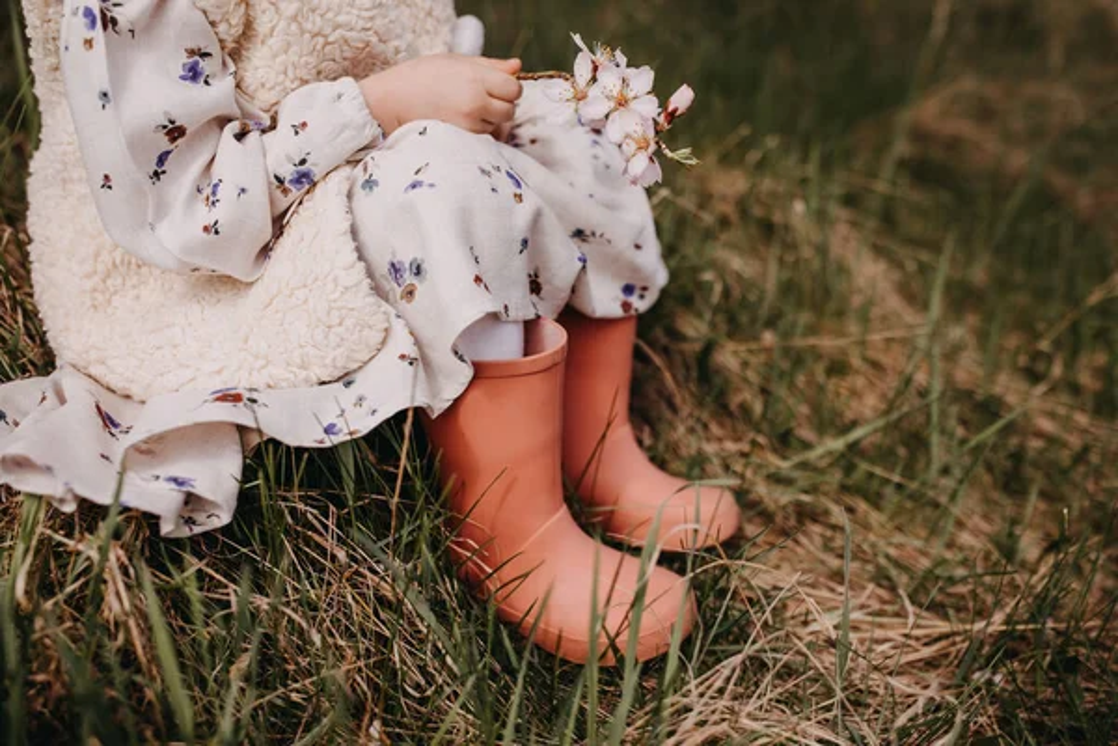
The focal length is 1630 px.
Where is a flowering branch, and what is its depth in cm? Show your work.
Location: (621, 107)
Opposite edges: (574, 66), (694, 165)
Size in pixels = √((694 − 574)² + (165 − 66)²) = 156 px
Physical size ≈ 9.0 cm
Distance = focal length × physical size ÷ size in pixels = 1630 × 9.0 ÷ 156 = 94.0 cm
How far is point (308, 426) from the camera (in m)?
0.967
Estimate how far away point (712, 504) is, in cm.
117.2
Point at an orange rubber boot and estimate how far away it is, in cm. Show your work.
Location: (539, 521)
Opposite edges: (476, 364), (613, 663)
Size in pixels = √((613 − 476)² + (663 − 364)²) = 329 px
Physical size ≈ 20.8 cm
Distance = focal length × physical size ÷ size in pixels = 1630 × 20.8 ÷ 329 = 103.1 cm
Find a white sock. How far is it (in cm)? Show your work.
Location: (492, 340)
Opposite edges: (459, 342), (522, 336)
Size in pixels = √((522 − 459)² + (342 − 336)²) = 63 px
Physical size ≈ 3.9 cm
Distance = focal length × physical size ÷ size in pixels = 1630 × 3.9 ÷ 63 = 100.9 cm
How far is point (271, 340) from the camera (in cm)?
98.1
